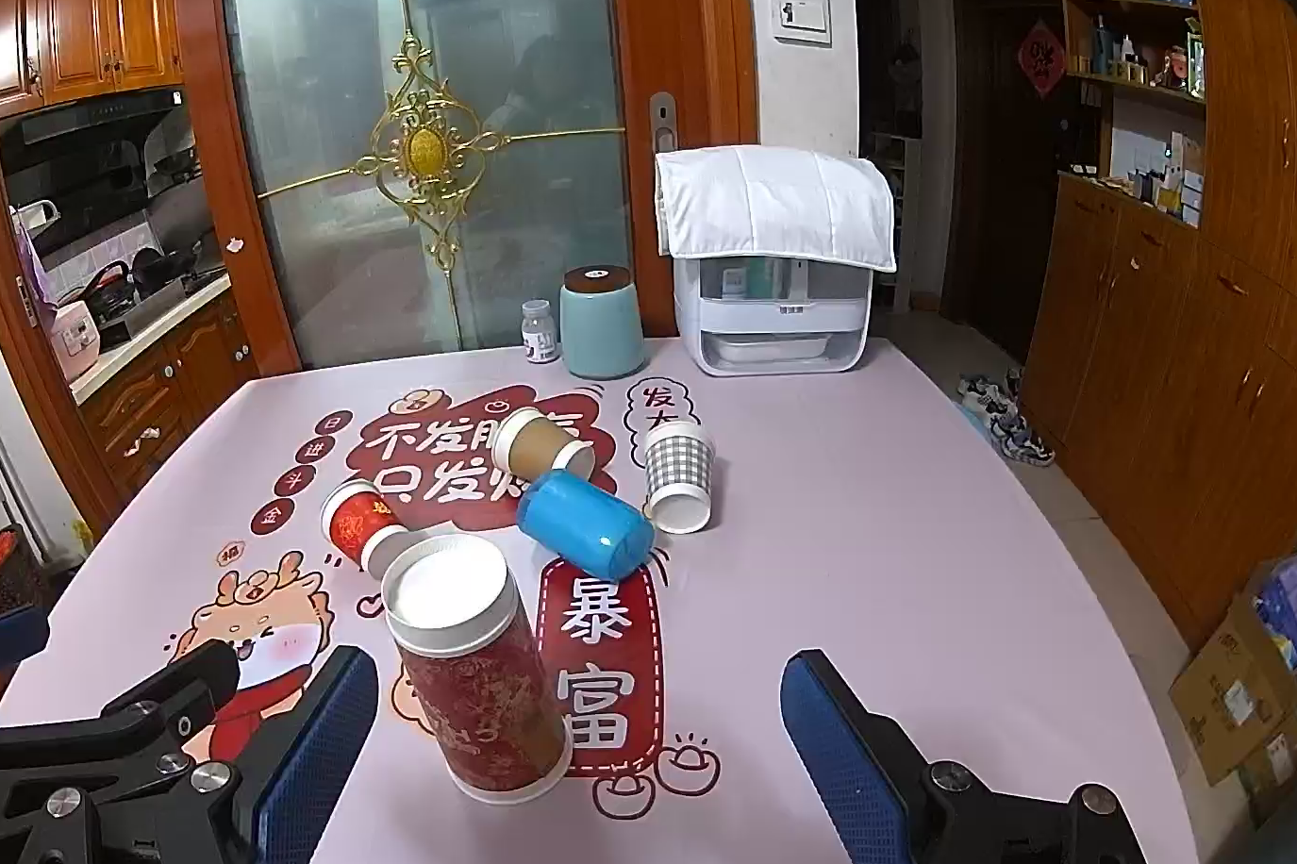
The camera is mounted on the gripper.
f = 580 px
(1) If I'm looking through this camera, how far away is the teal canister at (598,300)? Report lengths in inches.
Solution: 28.1
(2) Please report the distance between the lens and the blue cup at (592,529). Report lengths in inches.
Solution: 18.5
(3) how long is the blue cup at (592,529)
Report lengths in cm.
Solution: 11.8
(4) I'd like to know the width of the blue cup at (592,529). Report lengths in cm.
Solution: 6.5
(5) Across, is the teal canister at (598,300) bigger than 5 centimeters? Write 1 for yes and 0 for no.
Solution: 1
